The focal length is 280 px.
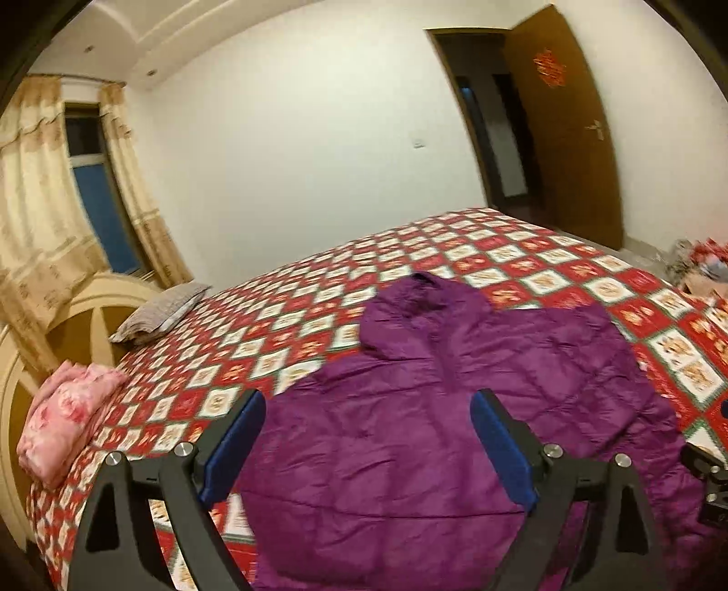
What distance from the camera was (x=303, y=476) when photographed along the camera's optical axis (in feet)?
0.842

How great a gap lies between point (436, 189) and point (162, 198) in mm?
2198

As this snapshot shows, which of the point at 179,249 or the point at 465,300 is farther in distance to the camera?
the point at 179,249

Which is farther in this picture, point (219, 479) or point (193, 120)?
point (193, 120)

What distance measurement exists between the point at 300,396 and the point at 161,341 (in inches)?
41.02

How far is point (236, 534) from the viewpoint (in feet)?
0.717

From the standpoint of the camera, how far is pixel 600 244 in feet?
5.588

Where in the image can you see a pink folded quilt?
(64,418)

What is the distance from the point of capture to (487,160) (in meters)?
3.213

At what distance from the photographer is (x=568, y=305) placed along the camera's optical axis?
0.372 meters

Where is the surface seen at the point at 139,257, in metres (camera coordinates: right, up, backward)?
(-1.565, 0.385, -1.422)

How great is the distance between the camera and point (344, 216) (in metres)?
2.050

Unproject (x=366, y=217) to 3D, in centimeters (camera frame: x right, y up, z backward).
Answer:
(-0.1, 73.7, -206.6)

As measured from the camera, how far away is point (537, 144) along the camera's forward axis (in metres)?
1.934

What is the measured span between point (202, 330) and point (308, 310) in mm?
503

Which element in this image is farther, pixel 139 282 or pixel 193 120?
pixel 193 120

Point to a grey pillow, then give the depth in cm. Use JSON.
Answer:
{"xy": [159, 314], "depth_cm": 108.9}

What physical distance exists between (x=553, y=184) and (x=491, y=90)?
6.980 ft

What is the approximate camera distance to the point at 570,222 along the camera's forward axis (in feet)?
6.593
